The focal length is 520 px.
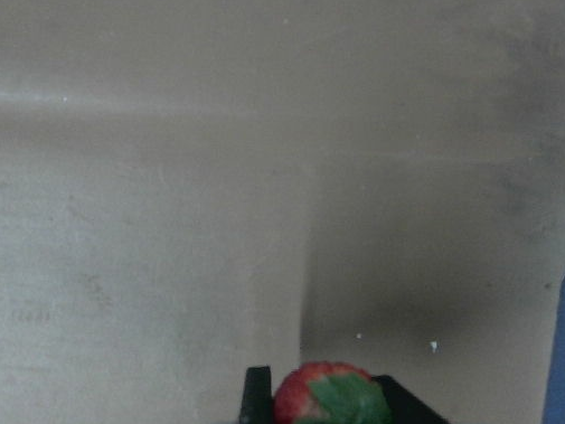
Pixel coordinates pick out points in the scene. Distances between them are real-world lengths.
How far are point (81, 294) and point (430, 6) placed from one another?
0.149 meters

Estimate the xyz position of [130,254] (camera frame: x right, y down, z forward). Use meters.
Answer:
(-0.051, 0.014, 0.174)

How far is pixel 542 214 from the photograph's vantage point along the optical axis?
6.96 inches

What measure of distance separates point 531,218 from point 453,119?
44mm

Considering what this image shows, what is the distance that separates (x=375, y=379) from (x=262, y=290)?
4.9cm

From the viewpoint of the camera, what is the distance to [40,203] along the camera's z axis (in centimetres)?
17.1

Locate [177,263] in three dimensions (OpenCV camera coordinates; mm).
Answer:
(-35, 17, 175)

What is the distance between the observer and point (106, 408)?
18.0 centimetres

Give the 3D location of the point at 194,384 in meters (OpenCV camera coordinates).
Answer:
(-0.031, 0.060, 0.180)

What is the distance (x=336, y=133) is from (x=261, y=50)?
3.6cm

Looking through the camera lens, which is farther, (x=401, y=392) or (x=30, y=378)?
(x=30, y=378)

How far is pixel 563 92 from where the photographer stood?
0.172m

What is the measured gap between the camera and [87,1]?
0.164m

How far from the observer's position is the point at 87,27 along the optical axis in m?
0.165

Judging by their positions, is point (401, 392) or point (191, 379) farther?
point (191, 379)

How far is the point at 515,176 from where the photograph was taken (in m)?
0.175

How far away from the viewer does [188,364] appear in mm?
179

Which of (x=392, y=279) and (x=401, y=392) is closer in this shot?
(x=401, y=392)

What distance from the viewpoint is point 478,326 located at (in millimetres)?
181

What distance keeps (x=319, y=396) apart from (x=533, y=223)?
100mm

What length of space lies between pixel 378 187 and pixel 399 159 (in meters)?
0.012
